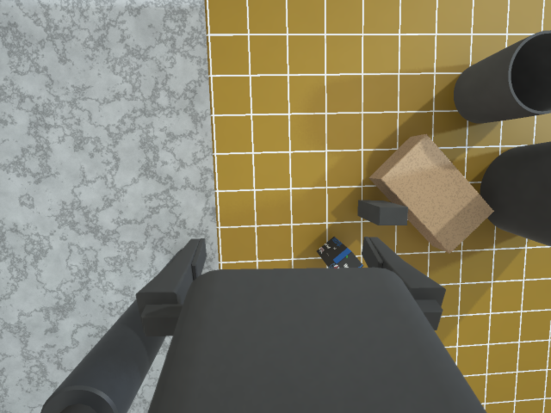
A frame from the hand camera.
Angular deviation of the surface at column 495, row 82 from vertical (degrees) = 1°
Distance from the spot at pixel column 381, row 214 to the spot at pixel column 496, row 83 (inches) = 7 in
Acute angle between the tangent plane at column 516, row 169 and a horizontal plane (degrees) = 86°
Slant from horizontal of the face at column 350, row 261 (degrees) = 0°
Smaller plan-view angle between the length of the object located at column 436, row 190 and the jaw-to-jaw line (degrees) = 45°
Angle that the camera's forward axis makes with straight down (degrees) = 8°
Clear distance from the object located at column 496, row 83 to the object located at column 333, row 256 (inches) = 8 in
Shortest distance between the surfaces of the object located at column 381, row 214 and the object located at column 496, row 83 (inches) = 5 in
